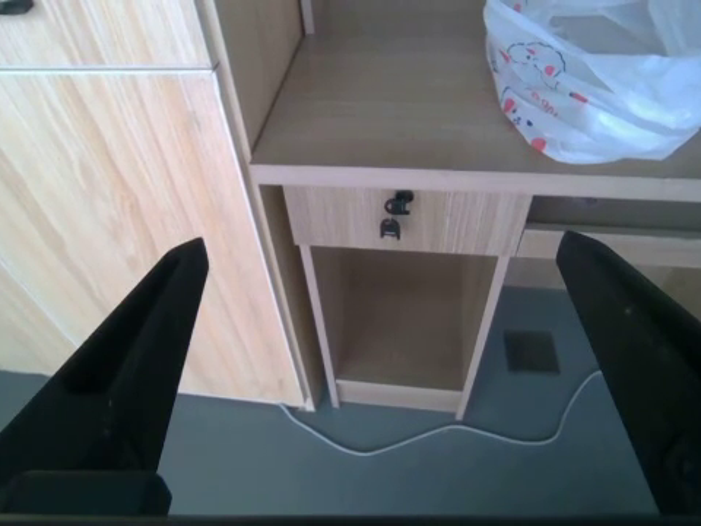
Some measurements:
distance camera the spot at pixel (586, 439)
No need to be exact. 921 mm
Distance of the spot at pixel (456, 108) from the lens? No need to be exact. 553 mm
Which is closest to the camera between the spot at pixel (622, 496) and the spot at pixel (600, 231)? the spot at pixel (600, 231)
